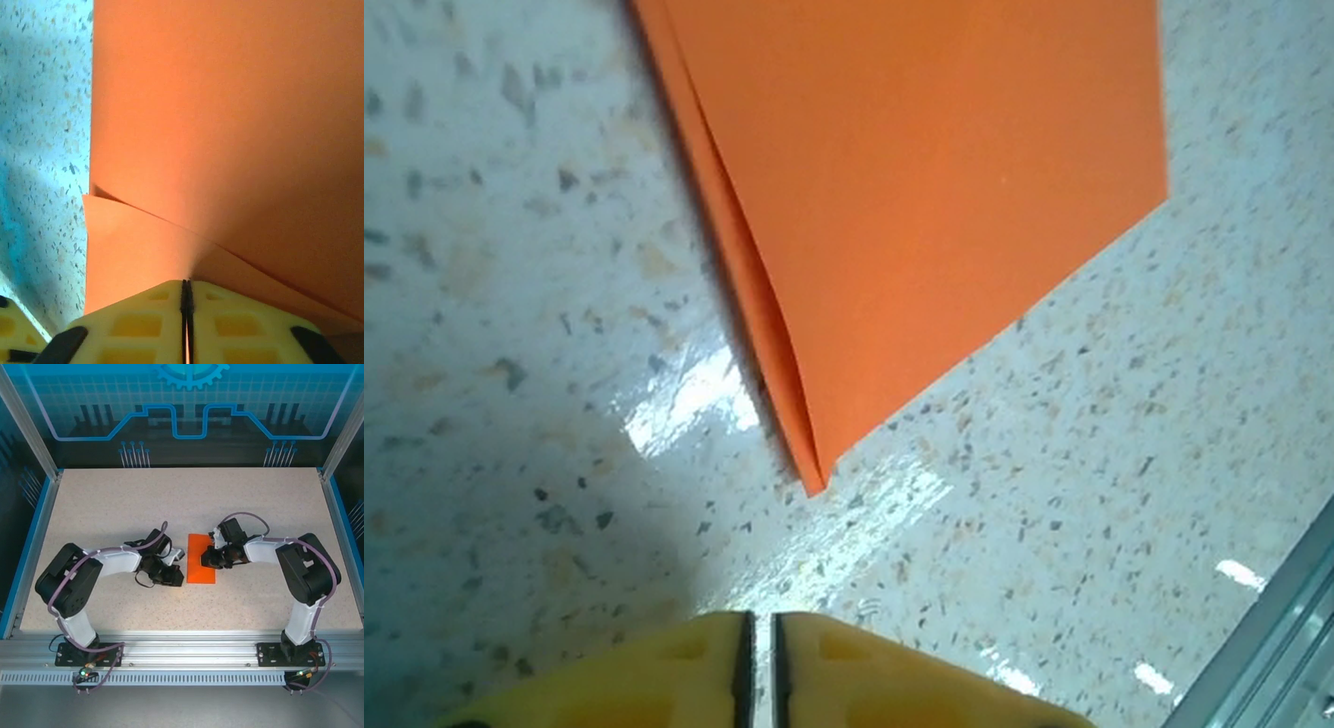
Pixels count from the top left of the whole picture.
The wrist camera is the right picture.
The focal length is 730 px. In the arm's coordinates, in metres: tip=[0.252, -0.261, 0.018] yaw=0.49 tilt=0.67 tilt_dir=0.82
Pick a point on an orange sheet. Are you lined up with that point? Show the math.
Orange sheet: pixel (942, 155)
Going straight down, the gripper lands at: (722, 614)
Error right in the image ≈ 0.036 m
Error up in the image ≈ 0.061 m
Image right, in the arm's axes = (cos(yaw), sin(yaw)) = (cos(0.49), sin(0.49)) = (0.882, 0.471)
Image up, in the arm's axes = (-sin(yaw), cos(yaw)) = (-0.471, 0.882)
Move = error right * image right + error up * image up = 0.036 * (0.882, 0.471) + 0.061 * (-0.471, 0.882) = (0.003, 0.071) m
Target = tip + move = (0.252, -0.261) + (0.003, 0.071) = (0.255, -0.190) m
Distance to move = sqrt(0.003^2 + 0.071^2) = 0.071 m
Lined up (within 0.02 m)? 0.071 >= 0.02, so no
